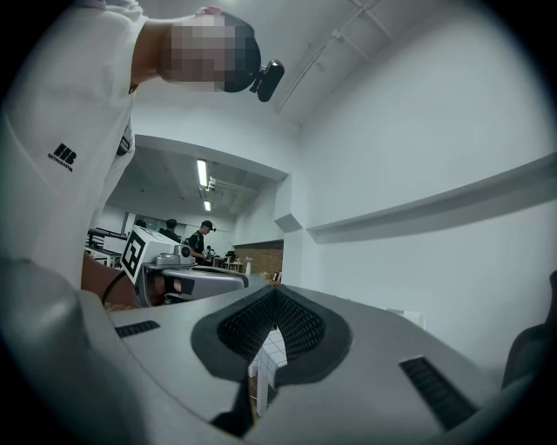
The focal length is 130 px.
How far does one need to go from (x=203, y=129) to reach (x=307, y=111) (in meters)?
1.541

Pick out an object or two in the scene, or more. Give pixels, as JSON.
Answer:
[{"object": "checked cloth", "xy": [270, 352]}]

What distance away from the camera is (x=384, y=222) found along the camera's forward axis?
0.793 metres

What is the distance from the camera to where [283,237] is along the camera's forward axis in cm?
197.3

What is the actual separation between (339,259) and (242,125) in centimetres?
190.0

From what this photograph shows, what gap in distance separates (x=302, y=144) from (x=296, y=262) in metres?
1.658

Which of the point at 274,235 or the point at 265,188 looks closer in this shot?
the point at 274,235

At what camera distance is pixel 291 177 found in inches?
59.77

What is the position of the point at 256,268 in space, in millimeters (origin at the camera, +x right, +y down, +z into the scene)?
(-542, 1136, 2952)

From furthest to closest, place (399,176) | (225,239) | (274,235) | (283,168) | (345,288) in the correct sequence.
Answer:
(225,239) → (274,235) → (283,168) → (345,288) → (399,176)

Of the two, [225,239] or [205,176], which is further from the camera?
[225,239]

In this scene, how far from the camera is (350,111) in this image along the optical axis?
102.2 centimetres

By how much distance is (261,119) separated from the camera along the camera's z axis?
5.293 feet

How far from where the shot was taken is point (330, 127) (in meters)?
1.283

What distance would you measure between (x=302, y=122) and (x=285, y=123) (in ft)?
1.000

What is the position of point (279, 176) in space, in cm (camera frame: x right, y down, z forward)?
(0.4, -57.8, 165.8)

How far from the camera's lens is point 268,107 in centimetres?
173.4

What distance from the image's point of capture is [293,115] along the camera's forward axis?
1775mm
